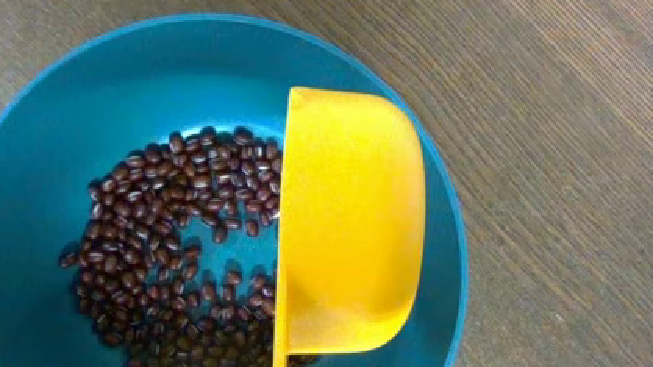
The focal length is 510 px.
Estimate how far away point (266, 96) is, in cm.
20.6
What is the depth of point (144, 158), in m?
0.219
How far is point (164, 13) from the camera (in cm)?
26.5
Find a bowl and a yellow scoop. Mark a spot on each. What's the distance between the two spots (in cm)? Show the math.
Bowl: at (189, 71), depth: about 18.9 cm
Yellow scoop: at (352, 161), depth: about 10.4 cm
Offset in the image plane: about 6.7 cm
Depth offset = 18.9 - 10.4 = 8.5 cm
Total distance = sqrt(offset in the image plane^2 + depth offset^2) = sqrt(6.7^2 + 8.5^2) = 10.8 cm
